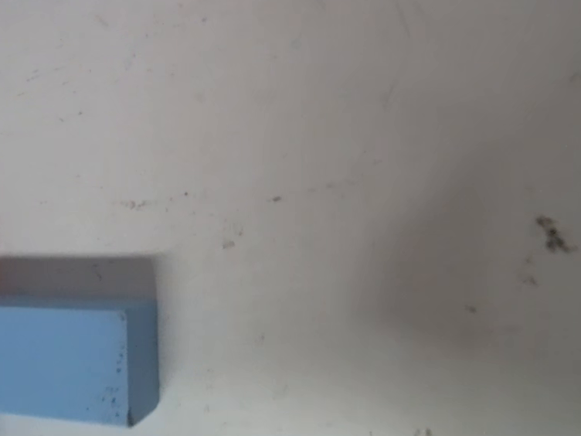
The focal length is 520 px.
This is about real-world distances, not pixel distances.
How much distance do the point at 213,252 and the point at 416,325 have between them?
0.179ft

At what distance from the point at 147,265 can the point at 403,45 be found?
0.09 metres

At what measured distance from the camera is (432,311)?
0.12 metres

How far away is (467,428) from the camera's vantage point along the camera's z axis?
12.4 cm

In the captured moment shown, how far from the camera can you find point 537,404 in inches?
4.73

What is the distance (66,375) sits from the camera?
136 mm

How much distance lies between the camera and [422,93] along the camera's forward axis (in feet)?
0.41

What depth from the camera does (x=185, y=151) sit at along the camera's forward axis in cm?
14.1

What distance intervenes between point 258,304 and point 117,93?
68 millimetres

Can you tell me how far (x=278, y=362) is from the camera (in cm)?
13.6

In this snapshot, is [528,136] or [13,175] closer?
[528,136]

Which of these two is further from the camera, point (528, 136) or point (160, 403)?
point (160, 403)

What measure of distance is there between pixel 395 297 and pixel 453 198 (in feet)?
0.09

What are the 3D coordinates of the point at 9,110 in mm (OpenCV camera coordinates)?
(-86, -31, 156)

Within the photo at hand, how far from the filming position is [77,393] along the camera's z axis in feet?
0.44

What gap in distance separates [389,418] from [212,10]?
0.11 metres

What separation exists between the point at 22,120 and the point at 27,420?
0.09m

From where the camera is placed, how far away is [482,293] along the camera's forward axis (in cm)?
12.2

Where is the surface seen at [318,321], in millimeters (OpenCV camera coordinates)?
(7, 24, 133)

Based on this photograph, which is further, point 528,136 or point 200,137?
point 200,137

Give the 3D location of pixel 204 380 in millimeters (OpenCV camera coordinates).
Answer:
(-24, 41, 141)
